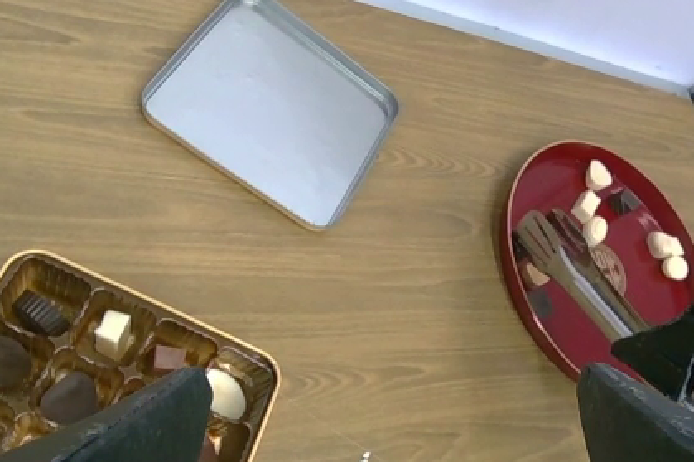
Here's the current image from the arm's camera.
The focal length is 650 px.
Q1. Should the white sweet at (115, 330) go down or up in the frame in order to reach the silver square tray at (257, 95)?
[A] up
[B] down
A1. A

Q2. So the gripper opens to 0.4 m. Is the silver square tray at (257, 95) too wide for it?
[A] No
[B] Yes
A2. A

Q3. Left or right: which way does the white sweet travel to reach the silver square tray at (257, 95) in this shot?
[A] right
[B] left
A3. A

